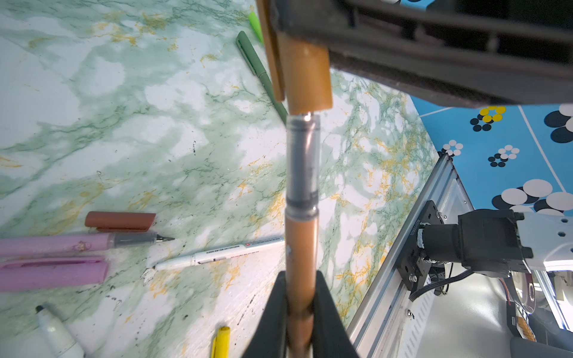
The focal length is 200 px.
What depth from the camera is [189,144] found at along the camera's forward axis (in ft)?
0.678

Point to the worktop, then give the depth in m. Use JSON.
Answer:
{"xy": [124, 124], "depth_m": 0.180}

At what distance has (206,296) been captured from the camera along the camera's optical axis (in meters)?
0.184

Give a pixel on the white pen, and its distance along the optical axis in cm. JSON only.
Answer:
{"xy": [223, 253], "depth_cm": 19.2}

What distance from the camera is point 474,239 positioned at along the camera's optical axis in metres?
0.316

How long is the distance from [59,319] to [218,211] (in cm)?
11.8

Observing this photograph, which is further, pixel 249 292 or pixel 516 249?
pixel 516 249

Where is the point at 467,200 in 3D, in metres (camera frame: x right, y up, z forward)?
(0.491, -0.096, 0.587)

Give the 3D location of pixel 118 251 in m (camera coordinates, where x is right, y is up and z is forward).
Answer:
(-0.144, -0.064, 0.159)

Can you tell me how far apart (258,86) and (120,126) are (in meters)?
0.156

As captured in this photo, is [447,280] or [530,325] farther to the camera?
[530,325]

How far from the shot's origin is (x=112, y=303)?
5.94 inches

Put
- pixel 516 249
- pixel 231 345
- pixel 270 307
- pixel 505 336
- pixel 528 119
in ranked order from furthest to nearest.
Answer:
pixel 505 336
pixel 528 119
pixel 516 249
pixel 231 345
pixel 270 307

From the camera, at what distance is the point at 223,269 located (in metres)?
0.197

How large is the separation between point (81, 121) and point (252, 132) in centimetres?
14.8

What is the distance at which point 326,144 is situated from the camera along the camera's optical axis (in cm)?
31.8

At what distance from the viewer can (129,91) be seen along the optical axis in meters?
0.188

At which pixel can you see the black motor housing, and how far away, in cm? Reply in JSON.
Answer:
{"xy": [439, 244], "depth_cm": 35.5}

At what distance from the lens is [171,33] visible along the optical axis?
22.2 centimetres

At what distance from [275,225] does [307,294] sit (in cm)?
17.1
